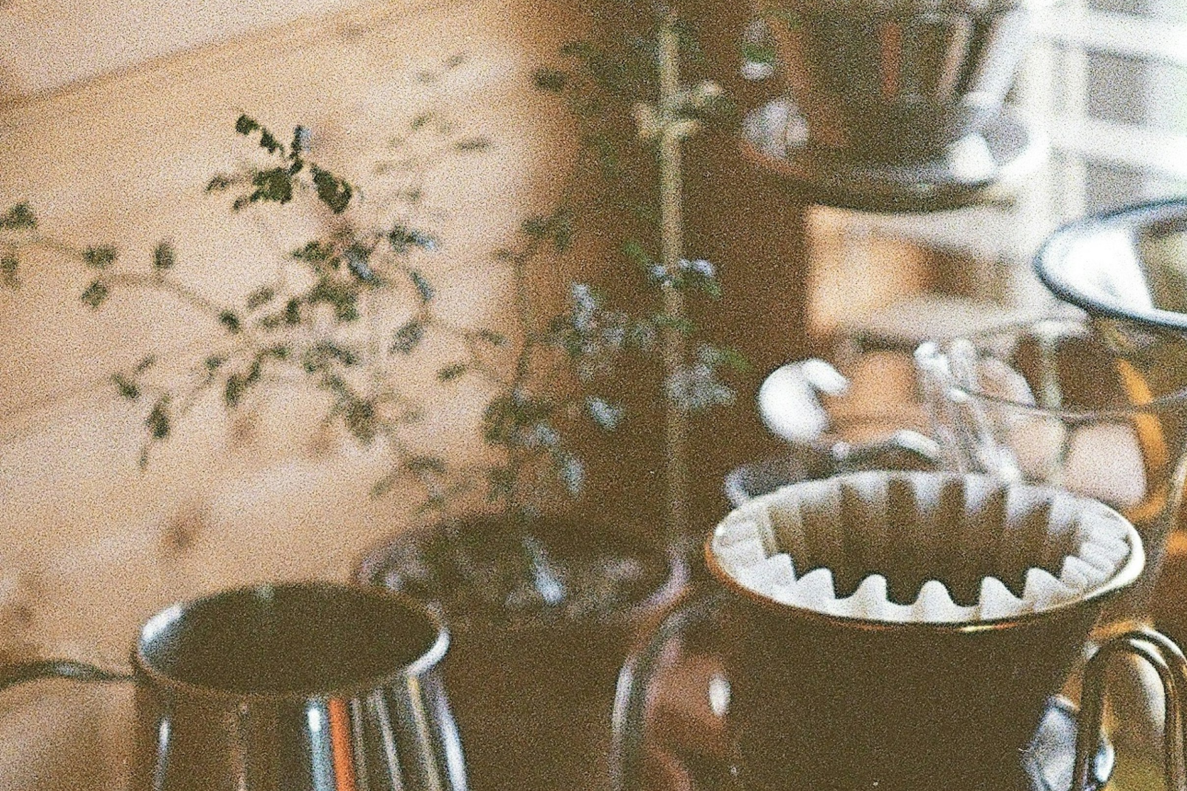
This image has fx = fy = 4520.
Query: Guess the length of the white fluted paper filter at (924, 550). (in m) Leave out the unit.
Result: 0.11
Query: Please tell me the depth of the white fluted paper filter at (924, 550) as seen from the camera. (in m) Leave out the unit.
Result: 1.18
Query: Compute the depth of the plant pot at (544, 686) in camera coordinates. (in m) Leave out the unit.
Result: 1.33
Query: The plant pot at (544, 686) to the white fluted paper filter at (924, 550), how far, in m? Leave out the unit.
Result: 0.19
